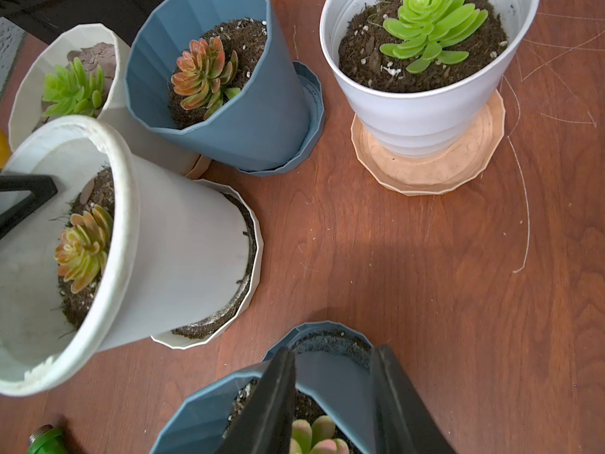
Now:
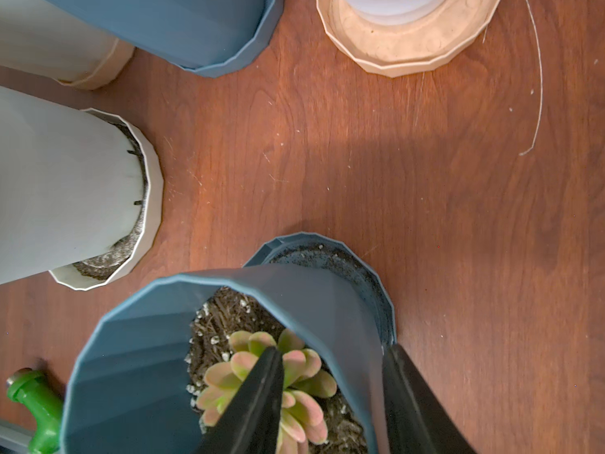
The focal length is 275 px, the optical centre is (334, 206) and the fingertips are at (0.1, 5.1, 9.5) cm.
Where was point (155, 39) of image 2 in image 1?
[231, 153]
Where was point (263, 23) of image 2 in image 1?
[308, 144]
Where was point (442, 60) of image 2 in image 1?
[449, 188]
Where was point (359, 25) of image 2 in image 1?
[383, 152]
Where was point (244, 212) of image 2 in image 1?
[276, 293]
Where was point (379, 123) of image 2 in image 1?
[396, 231]
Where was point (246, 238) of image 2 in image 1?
[275, 316]
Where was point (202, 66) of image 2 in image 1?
[256, 171]
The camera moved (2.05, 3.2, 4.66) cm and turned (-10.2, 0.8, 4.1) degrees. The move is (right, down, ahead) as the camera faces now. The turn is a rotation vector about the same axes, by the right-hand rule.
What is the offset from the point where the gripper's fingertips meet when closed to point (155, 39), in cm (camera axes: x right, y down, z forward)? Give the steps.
Same point in image 1: (231, 153)
Lens distortion: small, but non-square pixels can throw off triangulation
Depth by eye ≈ 18.3 cm
Right of the camera ≈ -11.9 cm
Down from the camera ≈ -10.4 cm
Offset = (right, down, depth) − fingertips = (-11.9, -10.4, 18.3) − (0.1, 5.1, 9.5) = (-12.0, -15.5, 8.8) cm
Between the fingers? no
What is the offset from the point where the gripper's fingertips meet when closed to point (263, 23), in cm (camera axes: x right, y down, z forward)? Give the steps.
Same point in image 1: (308, 144)
Lens distortion: small, but non-square pixels can throw off triangulation
Depth by eye ≈ 22.6 cm
Right of the camera ≈ -5.8 cm
Down from the camera ≈ -14.0 cm
Offset = (right, down, depth) − fingertips = (-5.8, -14.0, 22.6) − (0.1, 5.1, 9.5) = (-5.9, -19.1, 13.1) cm
Between the fingers? no
